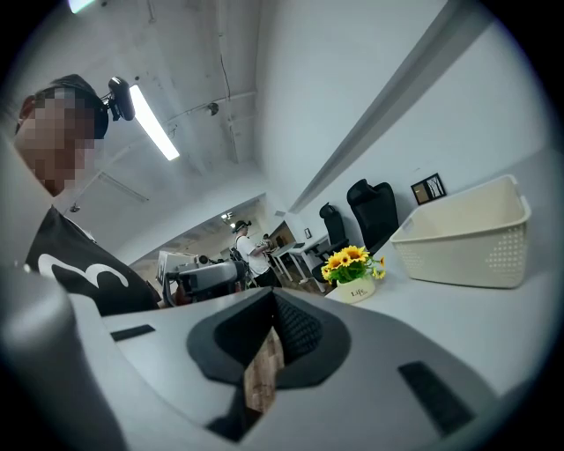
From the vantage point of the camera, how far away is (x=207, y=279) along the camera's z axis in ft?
0.534

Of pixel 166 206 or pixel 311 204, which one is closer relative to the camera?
pixel 311 204

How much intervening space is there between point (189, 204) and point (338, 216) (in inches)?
115.65

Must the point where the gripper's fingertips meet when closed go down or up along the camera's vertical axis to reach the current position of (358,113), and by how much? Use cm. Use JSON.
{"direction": "up", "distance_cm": 81.9}

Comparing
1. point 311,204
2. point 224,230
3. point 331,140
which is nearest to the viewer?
point 331,140

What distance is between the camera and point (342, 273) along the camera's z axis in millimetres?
393

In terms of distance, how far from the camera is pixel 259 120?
1842mm

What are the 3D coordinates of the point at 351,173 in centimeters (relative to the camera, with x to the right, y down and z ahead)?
(72.4, -51.9, 116.0)

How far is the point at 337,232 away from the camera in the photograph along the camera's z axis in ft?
5.017

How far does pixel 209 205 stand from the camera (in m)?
2.714

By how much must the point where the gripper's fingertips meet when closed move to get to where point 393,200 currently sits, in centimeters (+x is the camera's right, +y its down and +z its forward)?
(82.0, -23.1, 64.4)

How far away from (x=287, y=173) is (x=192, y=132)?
68.58 inches

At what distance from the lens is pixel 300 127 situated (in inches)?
48.56

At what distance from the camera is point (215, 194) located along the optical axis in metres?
2.773

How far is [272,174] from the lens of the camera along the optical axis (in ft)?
8.446

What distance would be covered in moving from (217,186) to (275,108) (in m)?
2.052

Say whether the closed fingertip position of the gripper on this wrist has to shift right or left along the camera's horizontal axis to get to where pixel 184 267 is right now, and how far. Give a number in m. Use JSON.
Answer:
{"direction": "left", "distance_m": 0.159}

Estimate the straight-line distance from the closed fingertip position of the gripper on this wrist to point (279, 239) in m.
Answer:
4.831

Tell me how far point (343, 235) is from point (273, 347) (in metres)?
1.505

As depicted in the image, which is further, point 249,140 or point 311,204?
point 249,140

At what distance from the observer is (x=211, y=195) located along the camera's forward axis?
2.753 metres

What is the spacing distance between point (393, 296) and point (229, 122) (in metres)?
2.620

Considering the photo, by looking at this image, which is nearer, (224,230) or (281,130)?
(281,130)

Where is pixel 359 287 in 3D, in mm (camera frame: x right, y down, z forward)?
(259, 197, 361)

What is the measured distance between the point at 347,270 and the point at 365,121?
1.066 metres

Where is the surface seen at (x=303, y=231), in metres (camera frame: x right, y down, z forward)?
(0.580, 0.122, 2.926)

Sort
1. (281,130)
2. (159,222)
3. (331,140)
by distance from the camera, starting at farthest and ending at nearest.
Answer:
(159,222), (281,130), (331,140)
